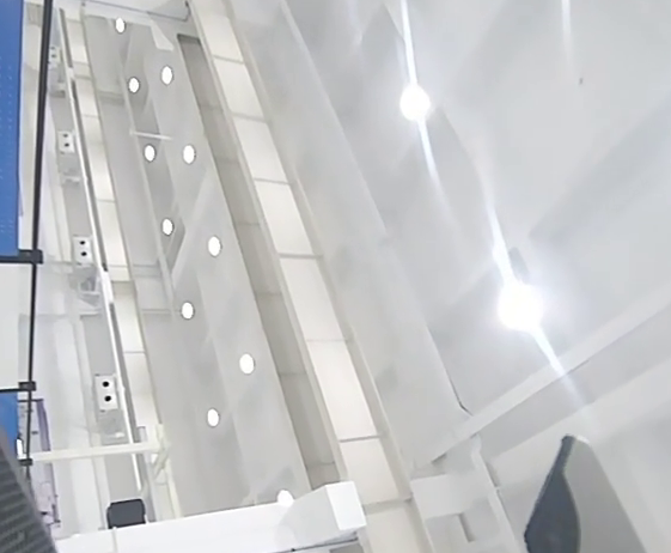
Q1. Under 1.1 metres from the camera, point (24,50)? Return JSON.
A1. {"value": false}

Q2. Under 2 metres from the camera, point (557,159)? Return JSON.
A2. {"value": false}

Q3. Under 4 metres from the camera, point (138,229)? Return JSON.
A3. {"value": false}

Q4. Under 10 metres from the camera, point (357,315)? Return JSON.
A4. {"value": true}

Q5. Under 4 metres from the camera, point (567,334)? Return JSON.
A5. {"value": false}

